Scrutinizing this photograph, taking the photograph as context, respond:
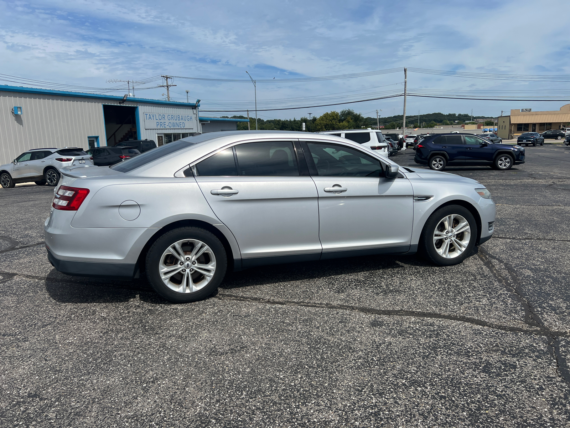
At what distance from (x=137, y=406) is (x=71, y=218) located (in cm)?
188

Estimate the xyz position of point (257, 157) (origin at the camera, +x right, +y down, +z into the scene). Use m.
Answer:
(-0.28, -0.57, 4.14)

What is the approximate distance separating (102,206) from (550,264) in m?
5.03

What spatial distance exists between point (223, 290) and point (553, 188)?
37.3 ft

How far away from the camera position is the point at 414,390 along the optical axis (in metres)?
2.61

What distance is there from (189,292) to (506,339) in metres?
2.73

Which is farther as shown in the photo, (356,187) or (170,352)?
(356,187)

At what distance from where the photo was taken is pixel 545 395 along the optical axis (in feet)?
8.35

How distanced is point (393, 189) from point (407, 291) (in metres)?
1.11

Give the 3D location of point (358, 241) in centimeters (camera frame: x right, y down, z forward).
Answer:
(79, 29, 442)

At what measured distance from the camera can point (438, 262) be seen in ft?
15.9

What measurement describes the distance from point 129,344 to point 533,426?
2756 mm

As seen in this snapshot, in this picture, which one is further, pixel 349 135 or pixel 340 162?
pixel 349 135

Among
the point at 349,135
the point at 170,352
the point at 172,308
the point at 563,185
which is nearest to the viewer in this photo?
the point at 170,352

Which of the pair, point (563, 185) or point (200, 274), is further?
point (563, 185)

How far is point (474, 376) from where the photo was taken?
2.75 meters

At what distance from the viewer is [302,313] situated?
12.2 ft

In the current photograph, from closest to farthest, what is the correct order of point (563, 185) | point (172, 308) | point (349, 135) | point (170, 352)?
1. point (170, 352)
2. point (172, 308)
3. point (563, 185)
4. point (349, 135)

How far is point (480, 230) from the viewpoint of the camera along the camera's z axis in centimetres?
496

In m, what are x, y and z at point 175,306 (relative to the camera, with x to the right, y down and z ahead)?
(-1.03, 0.87, 3.90)

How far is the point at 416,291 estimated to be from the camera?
419 centimetres

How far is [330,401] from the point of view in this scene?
99.1 inches

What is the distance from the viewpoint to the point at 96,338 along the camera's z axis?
3.32 meters
